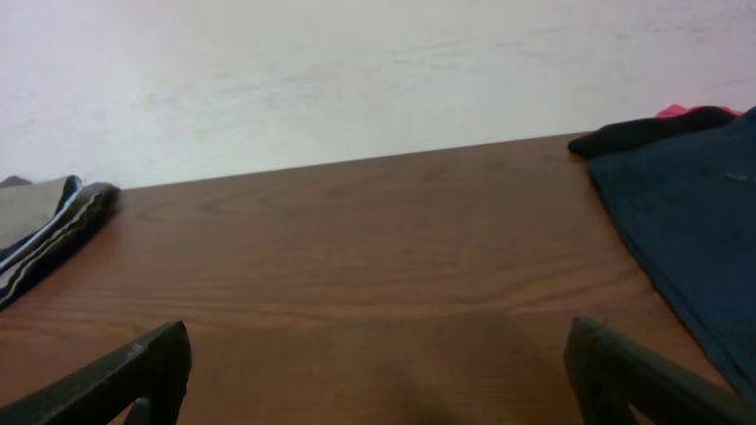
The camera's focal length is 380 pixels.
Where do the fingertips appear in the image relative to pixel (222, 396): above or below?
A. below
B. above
B
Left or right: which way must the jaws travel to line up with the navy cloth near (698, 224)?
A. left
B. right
B
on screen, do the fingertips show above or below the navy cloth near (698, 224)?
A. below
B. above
A
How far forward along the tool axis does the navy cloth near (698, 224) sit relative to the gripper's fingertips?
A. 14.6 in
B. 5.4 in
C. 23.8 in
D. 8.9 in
D
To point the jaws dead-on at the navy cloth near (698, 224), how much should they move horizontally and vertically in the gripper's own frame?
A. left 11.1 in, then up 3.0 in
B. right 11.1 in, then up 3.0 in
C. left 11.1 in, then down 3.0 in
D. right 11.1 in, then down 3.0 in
D
